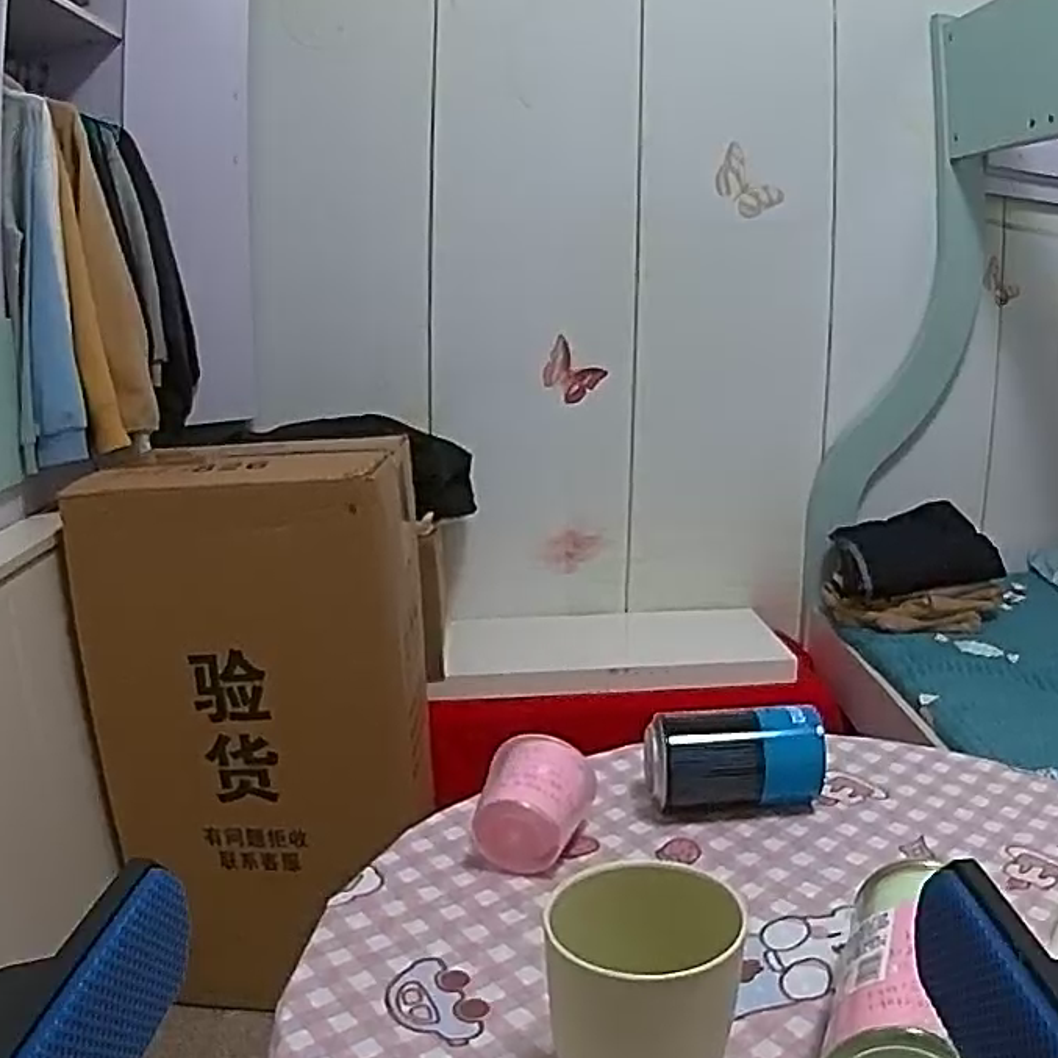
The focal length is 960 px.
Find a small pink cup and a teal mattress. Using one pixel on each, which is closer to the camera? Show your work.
Small pink cup: pixel (536, 791), depth ≈ 55.0 cm
Teal mattress: pixel (1049, 691), depth ≈ 142.1 cm
Depths: 55.0 < 142.1
Closer: small pink cup
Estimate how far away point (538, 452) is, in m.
1.86
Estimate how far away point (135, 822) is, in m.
1.25
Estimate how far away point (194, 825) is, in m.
1.26
